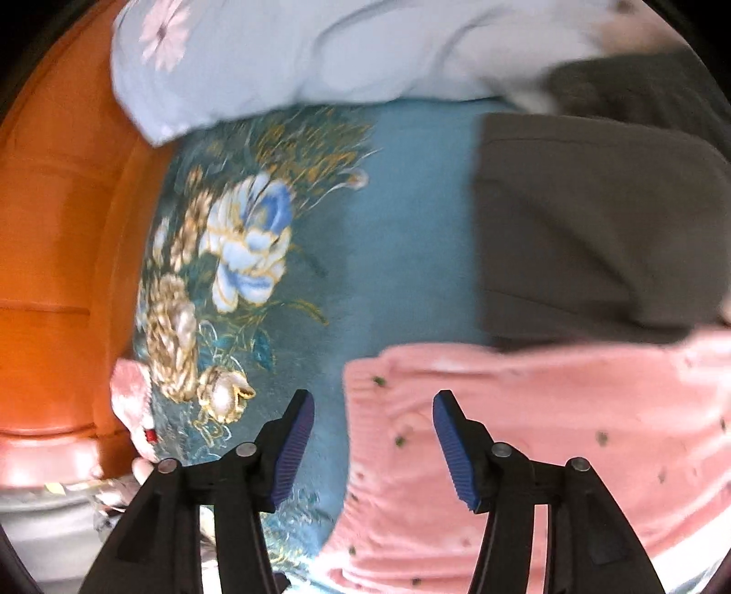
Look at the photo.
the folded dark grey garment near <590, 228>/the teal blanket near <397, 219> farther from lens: teal blanket
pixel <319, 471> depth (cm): 28.2
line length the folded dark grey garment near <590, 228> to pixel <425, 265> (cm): 15.0
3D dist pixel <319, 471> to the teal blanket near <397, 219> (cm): 28.2
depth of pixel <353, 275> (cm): 28.1
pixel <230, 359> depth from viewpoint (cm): 34.2
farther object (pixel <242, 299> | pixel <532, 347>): pixel <242, 299>
